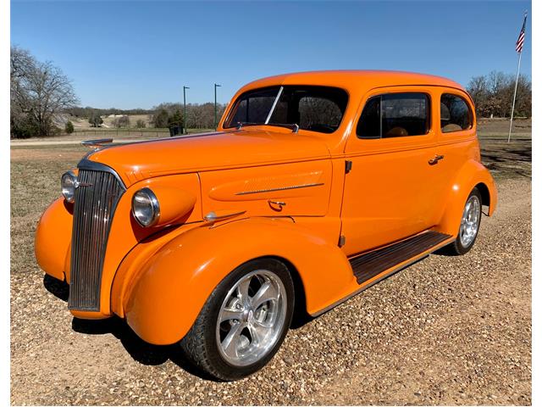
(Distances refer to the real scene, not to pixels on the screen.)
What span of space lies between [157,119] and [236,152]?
40147mm

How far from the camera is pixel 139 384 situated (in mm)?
2465

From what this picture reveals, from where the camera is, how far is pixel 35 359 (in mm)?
2705

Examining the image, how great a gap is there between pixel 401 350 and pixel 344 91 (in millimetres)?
2230

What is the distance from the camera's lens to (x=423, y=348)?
2.87 m

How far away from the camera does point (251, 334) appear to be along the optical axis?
2.62 meters

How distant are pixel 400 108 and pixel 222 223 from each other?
231 cm

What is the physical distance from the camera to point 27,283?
380 centimetres

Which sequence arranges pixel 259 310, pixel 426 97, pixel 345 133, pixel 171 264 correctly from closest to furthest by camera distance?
pixel 171 264 → pixel 259 310 → pixel 345 133 → pixel 426 97

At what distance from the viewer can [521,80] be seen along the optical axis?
145 feet

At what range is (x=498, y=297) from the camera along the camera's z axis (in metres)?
3.71

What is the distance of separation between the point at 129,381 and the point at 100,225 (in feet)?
3.43

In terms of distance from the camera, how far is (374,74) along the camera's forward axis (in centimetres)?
366

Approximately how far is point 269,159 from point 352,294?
1255 mm

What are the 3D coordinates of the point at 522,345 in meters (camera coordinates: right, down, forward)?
(1.96, 1.11, 2.95)

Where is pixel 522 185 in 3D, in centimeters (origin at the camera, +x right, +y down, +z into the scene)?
(618, -45, 930)

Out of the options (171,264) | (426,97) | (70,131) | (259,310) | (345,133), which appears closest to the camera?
(171,264)

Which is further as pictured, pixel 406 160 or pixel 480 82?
pixel 480 82

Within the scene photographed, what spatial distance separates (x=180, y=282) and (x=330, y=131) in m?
1.93

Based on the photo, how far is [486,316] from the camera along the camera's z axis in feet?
11.0

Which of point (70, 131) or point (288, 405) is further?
point (70, 131)

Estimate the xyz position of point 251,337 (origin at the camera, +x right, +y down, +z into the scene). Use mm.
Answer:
(-139, 935, 2648)

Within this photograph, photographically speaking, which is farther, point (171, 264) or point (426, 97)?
point (426, 97)
